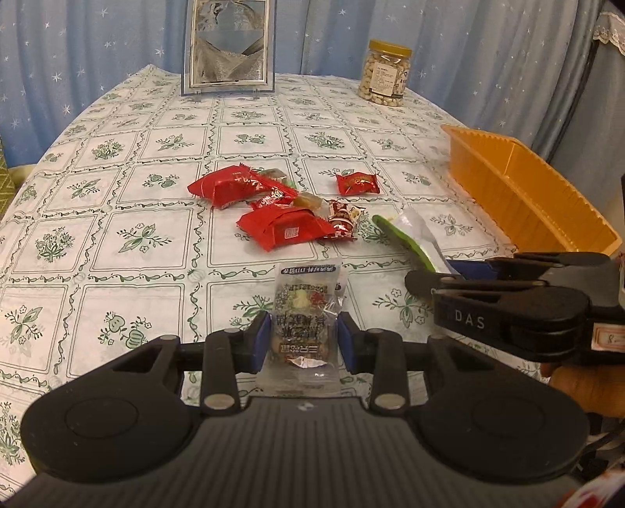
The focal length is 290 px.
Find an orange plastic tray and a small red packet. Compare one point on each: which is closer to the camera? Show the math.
Orange plastic tray: at (552, 207), depth ≈ 34.0 cm
Small red packet: at (354, 184), depth ≈ 29.1 cm
Compare the depths: 29.1 < 34.0
Answer: small red packet
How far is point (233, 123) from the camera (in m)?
0.385
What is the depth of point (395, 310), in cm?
20.5
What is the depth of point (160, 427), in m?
0.047
